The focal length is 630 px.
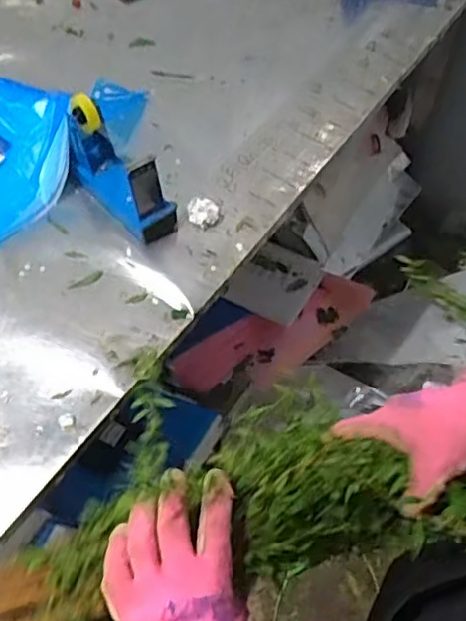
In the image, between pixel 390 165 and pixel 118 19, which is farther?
pixel 390 165

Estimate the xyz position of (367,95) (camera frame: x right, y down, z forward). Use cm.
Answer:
(22.9, -36.6, 107.4)

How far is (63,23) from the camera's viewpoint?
1115 millimetres

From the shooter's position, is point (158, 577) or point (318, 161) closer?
point (158, 577)

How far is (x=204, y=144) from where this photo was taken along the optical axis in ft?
3.20

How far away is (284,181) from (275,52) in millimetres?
267

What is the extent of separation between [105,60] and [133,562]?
35.76 inches

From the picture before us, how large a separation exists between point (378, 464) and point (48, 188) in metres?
0.62

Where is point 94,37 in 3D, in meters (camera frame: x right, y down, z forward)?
(-0.234, -0.464, 1.077)

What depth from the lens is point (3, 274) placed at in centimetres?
84.5

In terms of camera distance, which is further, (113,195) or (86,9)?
(86,9)

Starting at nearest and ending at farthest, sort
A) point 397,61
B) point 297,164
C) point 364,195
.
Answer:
point 297,164
point 397,61
point 364,195

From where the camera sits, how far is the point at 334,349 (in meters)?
1.57

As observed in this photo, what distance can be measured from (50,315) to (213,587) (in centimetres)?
50.1

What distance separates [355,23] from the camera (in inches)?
44.89

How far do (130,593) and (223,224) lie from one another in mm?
586

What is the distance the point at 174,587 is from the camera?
40.1 cm

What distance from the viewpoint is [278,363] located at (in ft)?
4.89

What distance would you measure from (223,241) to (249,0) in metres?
0.60

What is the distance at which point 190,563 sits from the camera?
1.340 ft

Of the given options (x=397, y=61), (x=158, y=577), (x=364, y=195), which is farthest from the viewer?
(x=364, y=195)

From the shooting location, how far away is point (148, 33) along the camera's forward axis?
1107 millimetres

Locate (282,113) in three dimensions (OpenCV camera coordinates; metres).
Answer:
(0.080, -0.317, 1.017)
